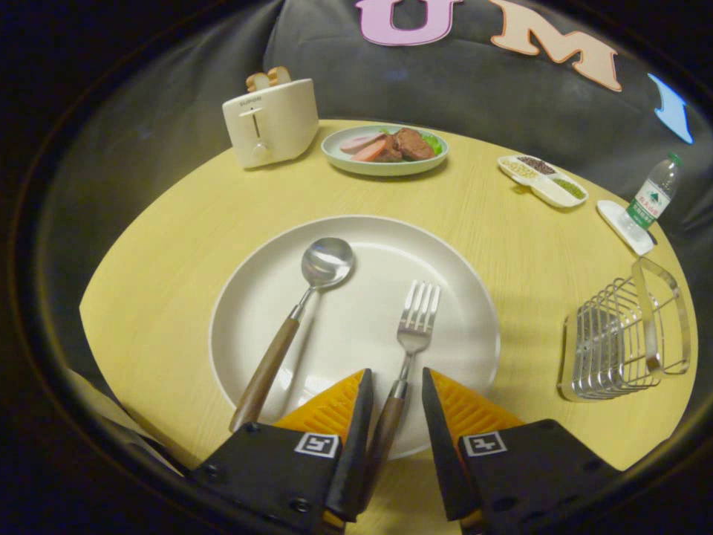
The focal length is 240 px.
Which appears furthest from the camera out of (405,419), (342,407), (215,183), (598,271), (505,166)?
(215,183)

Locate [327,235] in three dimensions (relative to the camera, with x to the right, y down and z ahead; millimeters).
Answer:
(-29, -35, 232)

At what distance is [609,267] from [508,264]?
179 mm

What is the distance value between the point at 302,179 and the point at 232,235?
0.148 m

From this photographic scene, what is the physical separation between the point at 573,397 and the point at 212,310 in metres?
0.334

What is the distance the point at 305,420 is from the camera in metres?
0.086

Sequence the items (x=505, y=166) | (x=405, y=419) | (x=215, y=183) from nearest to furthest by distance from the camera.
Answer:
(x=405, y=419) < (x=505, y=166) < (x=215, y=183)

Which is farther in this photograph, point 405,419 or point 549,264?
point 549,264

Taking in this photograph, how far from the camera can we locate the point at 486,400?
3.43 inches

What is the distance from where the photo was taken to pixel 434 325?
0.176 metres

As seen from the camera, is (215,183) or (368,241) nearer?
(368,241)

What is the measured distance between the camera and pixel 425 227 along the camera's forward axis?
0.855 feet

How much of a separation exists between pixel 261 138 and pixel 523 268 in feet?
1.433

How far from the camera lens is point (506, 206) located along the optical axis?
28.1 cm

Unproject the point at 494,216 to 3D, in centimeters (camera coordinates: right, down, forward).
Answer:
(17.1, -7.7, 26.7)

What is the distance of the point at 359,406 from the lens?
0.100 m

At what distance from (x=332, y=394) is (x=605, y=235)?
446mm

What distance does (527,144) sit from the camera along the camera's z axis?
16.77 inches

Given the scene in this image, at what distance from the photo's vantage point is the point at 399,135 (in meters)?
0.365

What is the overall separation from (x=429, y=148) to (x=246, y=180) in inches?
12.52

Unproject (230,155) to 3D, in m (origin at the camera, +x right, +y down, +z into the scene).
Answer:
(-0.328, -0.312, 0.484)

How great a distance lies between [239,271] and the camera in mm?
196

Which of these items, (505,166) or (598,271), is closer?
(598,271)
